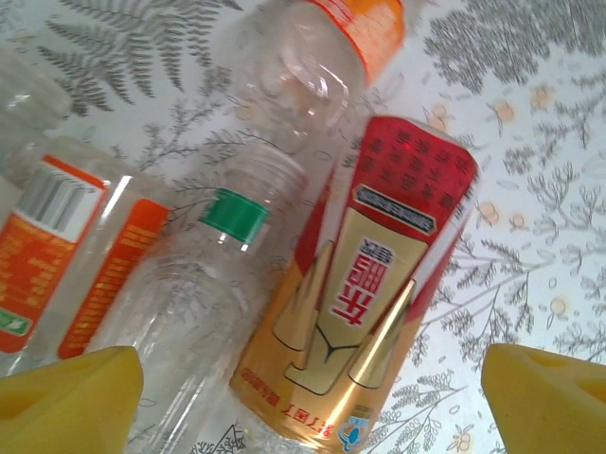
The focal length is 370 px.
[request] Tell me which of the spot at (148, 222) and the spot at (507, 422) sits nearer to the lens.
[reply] The spot at (507, 422).
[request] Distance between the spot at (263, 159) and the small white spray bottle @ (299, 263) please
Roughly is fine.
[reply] I'd need a view that shows the small white spray bottle, and this one doesn't.
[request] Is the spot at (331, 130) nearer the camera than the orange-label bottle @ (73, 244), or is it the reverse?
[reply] The orange-label bottle @ (73, 244).
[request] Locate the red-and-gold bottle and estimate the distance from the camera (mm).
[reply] (365, 284), 145 mm
